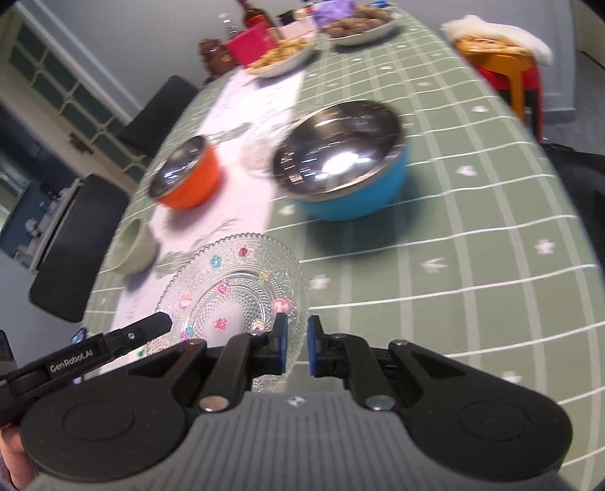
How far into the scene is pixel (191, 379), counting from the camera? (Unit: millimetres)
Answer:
Approx. 70 mm
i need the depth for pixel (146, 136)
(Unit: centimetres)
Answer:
Approx. 76.7 cm
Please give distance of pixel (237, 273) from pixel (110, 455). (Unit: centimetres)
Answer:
Approx. 17.4 cm
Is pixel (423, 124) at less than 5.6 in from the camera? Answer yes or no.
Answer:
No
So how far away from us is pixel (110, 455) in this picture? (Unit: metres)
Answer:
Approx. 0.033 m
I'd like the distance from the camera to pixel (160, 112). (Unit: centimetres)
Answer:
Approx. 82.0 cm
